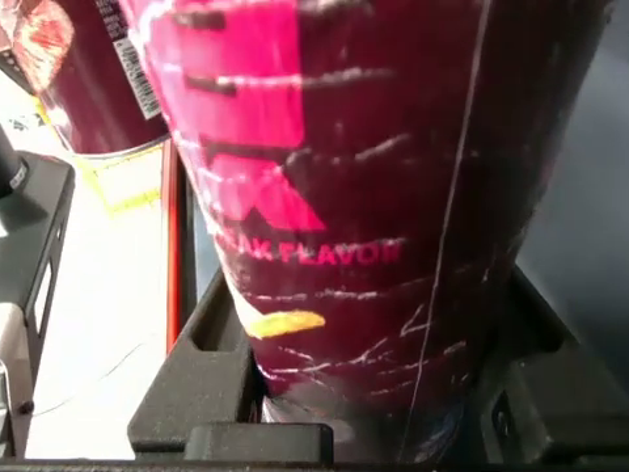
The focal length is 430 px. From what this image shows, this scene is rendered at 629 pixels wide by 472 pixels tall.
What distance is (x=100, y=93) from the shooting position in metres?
0.19

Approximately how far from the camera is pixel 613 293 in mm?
176

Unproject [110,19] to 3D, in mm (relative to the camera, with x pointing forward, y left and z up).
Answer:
(173, 81, 87)

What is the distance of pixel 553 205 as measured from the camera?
0.703 feet

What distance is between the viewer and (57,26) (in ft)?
0.56

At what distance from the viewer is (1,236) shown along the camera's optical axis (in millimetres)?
412

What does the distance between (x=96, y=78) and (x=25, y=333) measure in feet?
0.87

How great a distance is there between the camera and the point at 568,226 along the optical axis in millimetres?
203

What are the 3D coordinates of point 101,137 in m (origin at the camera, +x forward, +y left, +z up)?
(0.201, 0.098, 0.046)

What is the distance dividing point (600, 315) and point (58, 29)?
0.24 metres

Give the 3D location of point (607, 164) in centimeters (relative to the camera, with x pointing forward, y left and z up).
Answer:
(23.0, -16.3, 4.0)

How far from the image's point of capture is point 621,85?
0.28 metres

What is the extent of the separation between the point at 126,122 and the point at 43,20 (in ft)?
0.16

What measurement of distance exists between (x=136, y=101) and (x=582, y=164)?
234 millimetres

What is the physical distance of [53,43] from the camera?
173mm

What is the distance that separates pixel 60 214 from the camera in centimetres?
45.2
